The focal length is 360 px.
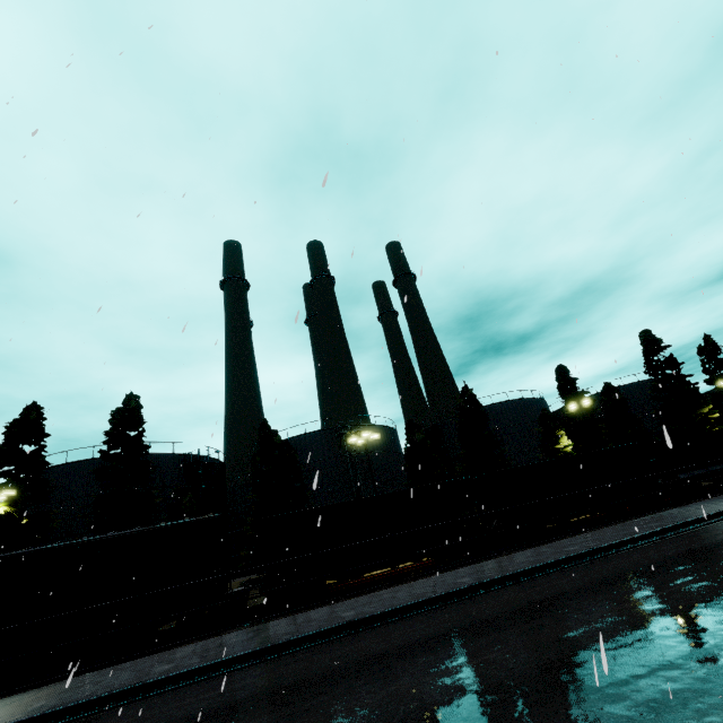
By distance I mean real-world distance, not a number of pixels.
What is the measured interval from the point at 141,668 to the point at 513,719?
42.6ft

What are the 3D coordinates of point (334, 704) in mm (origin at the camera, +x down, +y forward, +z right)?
(5987, 6312, -464)

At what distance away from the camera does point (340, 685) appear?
23.4 ft

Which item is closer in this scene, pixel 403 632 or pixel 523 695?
pixel 523 695

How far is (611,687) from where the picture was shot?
4.79 metres

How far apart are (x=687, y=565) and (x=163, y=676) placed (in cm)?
1467

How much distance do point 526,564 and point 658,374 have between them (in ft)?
153

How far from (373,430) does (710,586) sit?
33.2 metres

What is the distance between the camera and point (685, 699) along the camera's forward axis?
418 cm

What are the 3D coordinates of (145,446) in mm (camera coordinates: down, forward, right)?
(6665, 28250, -16906)

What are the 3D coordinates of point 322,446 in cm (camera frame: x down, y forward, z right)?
(883, 3741, -403)

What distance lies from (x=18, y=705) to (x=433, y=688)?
13.3 meters

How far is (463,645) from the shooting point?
7.71 m

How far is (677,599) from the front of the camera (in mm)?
7445

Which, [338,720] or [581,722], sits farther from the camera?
[338,720]

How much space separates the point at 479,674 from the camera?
6113 millimetres

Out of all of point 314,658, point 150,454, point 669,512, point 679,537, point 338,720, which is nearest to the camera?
point 338,720

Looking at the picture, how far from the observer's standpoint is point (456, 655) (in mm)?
7223

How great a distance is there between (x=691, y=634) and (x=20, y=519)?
34.8 metres

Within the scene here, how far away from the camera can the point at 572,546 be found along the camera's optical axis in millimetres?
16328

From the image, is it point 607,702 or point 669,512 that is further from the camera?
point 669,512

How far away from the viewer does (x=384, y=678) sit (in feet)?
22.8

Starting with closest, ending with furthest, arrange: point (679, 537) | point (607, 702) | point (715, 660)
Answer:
point (607, 702)
point (715, 660)
point (679, 537)
